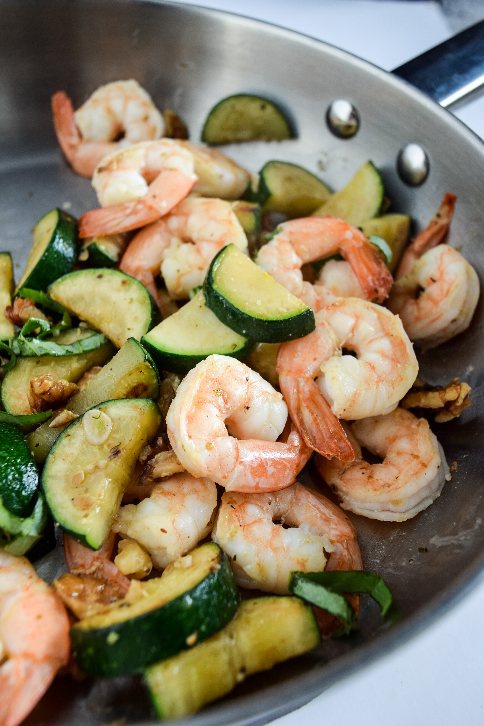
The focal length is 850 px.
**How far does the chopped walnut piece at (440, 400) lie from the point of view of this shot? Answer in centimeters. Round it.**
28 cm

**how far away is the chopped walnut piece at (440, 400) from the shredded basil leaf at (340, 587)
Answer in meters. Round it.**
0.08 m

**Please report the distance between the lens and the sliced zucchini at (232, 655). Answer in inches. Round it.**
9 in

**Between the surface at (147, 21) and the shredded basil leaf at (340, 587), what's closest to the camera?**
the shredded basil leaf at (340, 587)

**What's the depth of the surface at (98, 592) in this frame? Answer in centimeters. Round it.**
24 cm

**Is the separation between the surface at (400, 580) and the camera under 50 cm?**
yes

